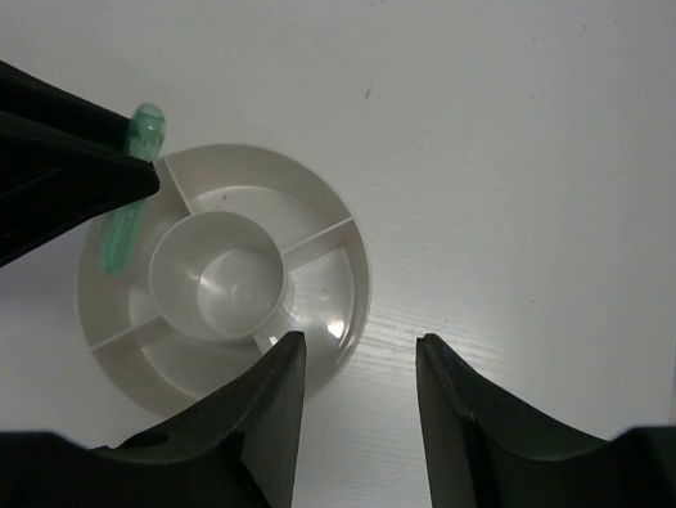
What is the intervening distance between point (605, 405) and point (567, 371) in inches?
1.50

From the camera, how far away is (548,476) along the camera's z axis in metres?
0.043

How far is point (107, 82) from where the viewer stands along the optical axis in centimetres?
37.3

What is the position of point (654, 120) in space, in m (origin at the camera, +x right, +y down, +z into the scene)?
(0.256, -0.108, 0.394)

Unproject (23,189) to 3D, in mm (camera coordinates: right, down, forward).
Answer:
(-110, -22, 183)

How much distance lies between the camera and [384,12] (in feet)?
1.299

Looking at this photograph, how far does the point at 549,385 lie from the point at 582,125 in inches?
8.02

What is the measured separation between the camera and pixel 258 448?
0.081 metres

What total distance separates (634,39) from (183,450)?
0.476m

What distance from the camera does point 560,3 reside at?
0.407m

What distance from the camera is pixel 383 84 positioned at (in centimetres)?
38.5

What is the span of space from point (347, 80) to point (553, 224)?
18.9cm

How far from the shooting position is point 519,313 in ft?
1.183

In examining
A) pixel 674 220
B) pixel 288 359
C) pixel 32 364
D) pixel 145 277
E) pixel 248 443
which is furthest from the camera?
pixel 674 220

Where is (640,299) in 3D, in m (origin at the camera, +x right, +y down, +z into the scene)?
(0.230, 0.034, 0.367)

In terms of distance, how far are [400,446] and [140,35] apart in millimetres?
348

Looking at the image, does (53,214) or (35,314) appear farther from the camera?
(35,314)

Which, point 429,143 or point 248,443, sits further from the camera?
point 429,143

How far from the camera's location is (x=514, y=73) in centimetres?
39.3

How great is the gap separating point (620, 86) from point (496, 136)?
11.7cm

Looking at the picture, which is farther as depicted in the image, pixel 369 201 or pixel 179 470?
pixel 369 201

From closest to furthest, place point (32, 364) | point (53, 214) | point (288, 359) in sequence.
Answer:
point (288, 359) → point (53, 214) → point (32, 364)

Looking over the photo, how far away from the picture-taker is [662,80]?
40.0cm
